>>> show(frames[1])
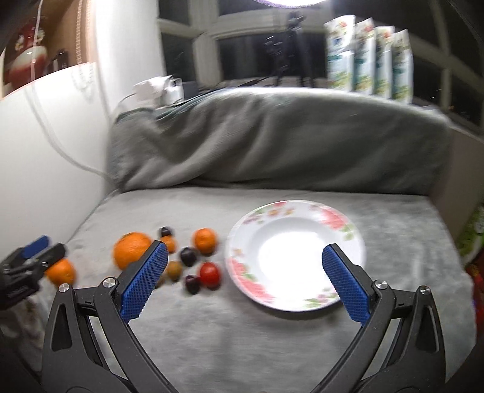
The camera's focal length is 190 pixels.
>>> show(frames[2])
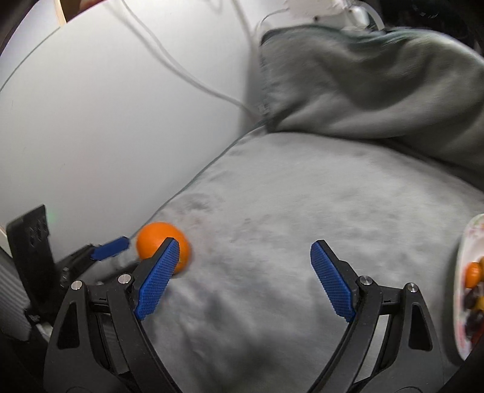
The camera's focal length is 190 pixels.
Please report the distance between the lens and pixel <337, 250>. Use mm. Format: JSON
{"estimate_mm": 168}

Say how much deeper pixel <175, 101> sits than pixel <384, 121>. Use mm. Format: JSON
{"estimate_mm": 73}

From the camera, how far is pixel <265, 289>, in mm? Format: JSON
{"estimate_mm": 165}

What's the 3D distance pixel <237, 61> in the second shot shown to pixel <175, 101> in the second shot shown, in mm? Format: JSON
{"estimate_mm": 155}

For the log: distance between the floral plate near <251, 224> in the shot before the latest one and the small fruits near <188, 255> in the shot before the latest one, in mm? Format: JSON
{"estimate_mm": 102}

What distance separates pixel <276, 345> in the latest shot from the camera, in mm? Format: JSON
{"estimate_mm": 122}

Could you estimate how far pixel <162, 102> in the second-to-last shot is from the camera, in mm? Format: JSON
{"estimate_mm": 364}

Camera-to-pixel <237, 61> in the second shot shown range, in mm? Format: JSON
{"estimate_mm": 308}

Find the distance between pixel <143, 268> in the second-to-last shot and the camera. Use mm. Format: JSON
{"estimate_mm": 78}

